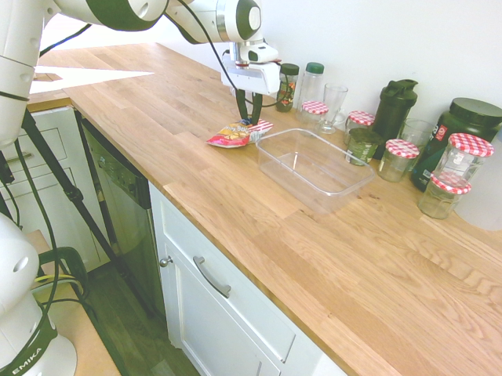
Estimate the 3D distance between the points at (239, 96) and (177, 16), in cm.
28.7
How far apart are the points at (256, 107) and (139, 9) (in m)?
0.536
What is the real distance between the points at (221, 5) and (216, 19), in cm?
2.9
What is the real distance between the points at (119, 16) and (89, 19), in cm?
6.0
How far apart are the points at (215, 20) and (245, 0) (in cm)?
7.4
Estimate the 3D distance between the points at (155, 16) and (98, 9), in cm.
5.8
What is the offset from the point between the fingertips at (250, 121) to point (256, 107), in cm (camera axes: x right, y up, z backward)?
1.5, 2.4, 5.9
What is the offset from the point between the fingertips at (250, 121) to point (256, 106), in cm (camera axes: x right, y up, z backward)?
1.7, 2.6, 5.9
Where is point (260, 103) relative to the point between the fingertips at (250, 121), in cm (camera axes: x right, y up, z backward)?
2.6, 3.7, 5.8
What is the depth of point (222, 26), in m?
0.648
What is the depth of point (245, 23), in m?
0.644
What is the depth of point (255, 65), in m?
0.749
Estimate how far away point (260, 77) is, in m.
0.765
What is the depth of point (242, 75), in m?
0.811
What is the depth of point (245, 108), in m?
0.890
